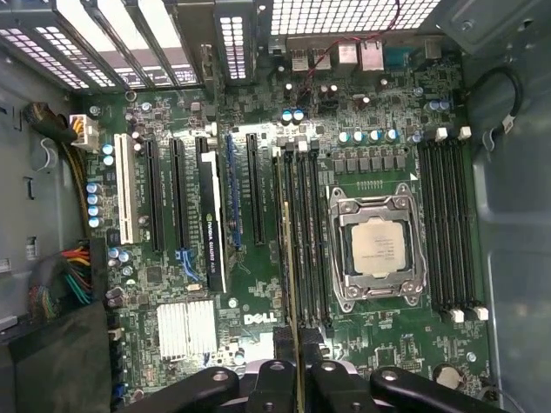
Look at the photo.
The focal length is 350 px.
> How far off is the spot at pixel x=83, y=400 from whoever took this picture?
roughly 0.211 m
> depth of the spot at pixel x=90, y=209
roughly 0.268 m
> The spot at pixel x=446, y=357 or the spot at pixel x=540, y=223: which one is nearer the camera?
the spot at pixel x=540, y=223
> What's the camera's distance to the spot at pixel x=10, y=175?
roughly 0.203 m
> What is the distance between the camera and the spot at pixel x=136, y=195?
roughly 0.276 m
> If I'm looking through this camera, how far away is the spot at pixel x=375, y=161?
roughly 0.283 m
